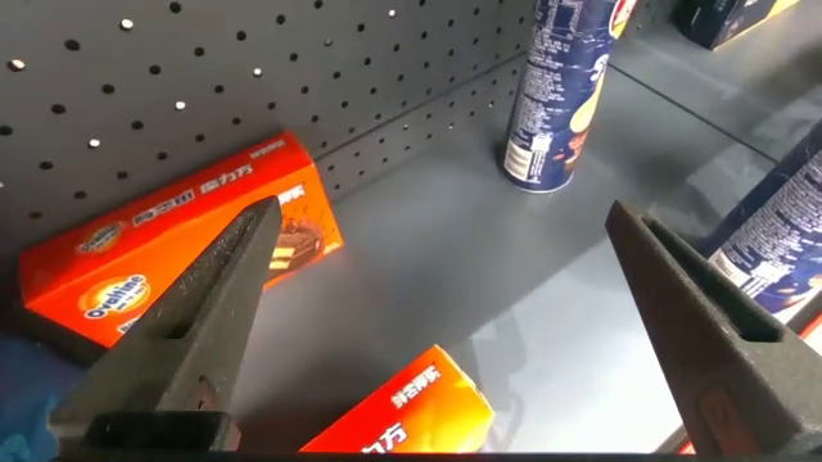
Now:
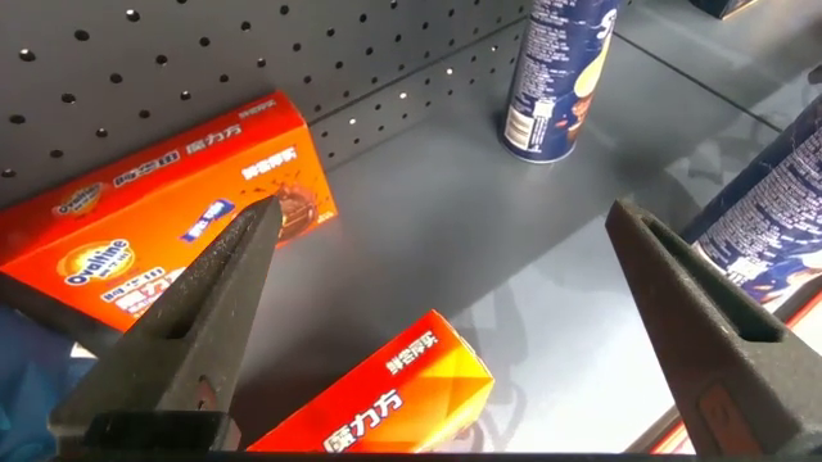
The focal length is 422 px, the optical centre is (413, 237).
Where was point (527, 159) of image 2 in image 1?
[526, 189]
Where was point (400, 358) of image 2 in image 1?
[404, 392]
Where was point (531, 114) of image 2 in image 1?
[529, 148]
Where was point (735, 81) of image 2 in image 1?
[727, 111]
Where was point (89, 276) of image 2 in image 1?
[107, 310]
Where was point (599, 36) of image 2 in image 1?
[592, 78]
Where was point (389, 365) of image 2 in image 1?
[394, 398]
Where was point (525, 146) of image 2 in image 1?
[525, 178]
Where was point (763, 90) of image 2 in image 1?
[755, 119]
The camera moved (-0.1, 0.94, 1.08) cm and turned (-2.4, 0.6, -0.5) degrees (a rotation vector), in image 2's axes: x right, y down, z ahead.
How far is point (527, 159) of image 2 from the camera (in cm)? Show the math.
In image 1: (526, 189)
Lens distortion: small
Without the rotation = (526, 189) rotated by (2.4, -0.6, 0.5) degrees = (522, 172)
Disparity in y = 172 - 159 = 13 px
Pixels from centre = 172 - 237 = -65 px
Depth = (focal length * move down - pixels from centre * move ahead) / disparity = (422 * 0.94 - (-65) * 1.08) / 13 = (396.68 - (-70.2)) / 13 = 466.88 / 13 = 35.9 cm
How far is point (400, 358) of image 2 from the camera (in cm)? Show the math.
In image 1: (404, 392)
Lens distortion: small
Without the rotation = (404, 392) rotated by (2.4, -0.6, 0.5) degrees = (398, 372)
Disparity in y = 372 - 358 = 14 px
Pixels from centre = 372 - 237 = 135 px
Depth = (focal length * move down - pixels from centre * move ahead) / disparity = (422 * 0.94 - 135 * 1.08) / 14 = (396.68 - 145.8) / 14 = 250.88 / 14 = 17.9 cm
